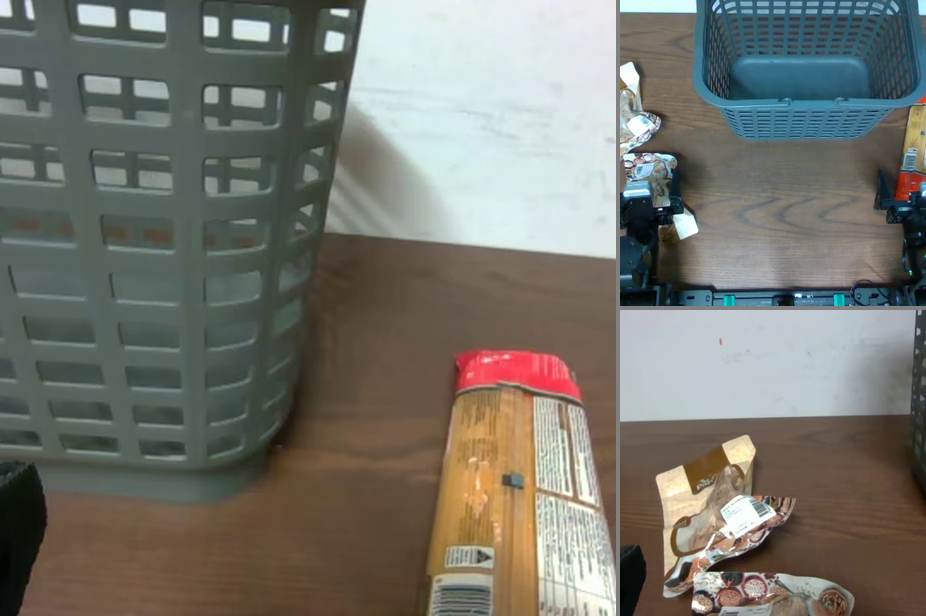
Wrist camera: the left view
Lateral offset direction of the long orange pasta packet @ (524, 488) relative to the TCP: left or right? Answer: right
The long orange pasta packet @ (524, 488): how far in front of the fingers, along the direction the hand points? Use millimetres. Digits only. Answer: 145
